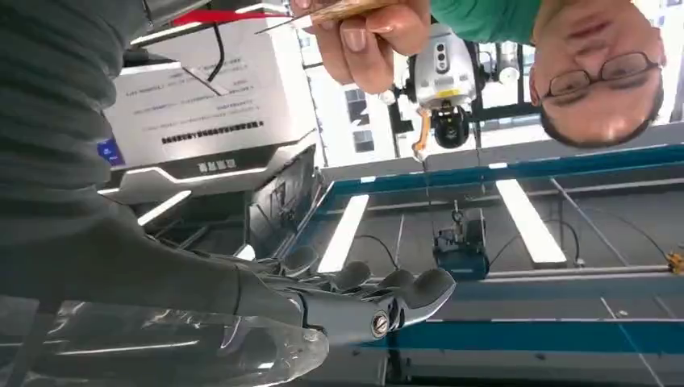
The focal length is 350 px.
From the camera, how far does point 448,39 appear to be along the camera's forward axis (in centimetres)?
143.9

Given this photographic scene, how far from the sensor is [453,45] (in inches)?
56.61

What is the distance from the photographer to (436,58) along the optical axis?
4.819 ft

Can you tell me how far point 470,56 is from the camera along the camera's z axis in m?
1.450

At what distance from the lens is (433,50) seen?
147.3cm

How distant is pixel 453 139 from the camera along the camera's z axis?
1664 millimetres
